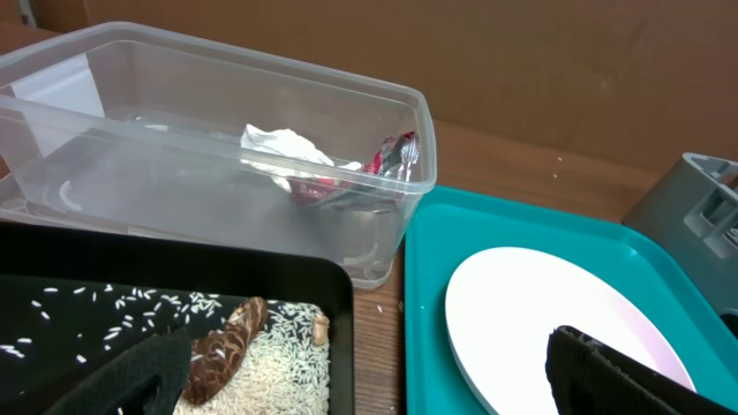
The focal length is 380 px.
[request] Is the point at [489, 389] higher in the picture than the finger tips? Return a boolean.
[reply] False.
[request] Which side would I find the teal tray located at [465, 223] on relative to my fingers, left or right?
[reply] Right.
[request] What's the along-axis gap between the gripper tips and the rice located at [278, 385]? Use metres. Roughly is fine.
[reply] 0.08 m.
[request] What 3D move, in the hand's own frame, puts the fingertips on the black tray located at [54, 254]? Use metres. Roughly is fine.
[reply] Left by 0.20 m, down by 0.06 m, forward by 0.13 m.
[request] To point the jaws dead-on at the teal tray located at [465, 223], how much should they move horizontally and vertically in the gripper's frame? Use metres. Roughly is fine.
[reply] Right by 0.10 m, down by 0.12 m.
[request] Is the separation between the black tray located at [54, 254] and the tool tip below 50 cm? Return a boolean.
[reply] True
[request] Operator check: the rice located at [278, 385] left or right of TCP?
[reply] Left.
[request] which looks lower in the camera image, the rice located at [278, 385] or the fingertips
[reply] The rice located at [278, 385].
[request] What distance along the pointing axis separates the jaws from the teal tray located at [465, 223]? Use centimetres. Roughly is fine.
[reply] 28 cm.
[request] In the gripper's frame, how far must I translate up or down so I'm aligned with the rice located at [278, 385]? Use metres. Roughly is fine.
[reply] Down by 0.12 m.
